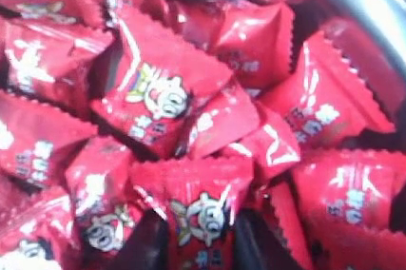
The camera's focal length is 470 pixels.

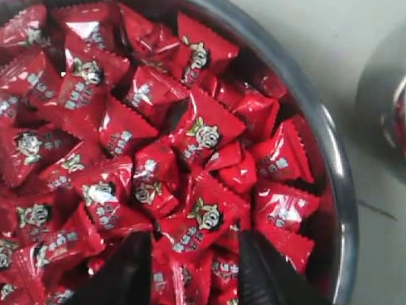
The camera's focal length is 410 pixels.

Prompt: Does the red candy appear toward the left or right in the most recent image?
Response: right

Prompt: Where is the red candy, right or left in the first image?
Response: right

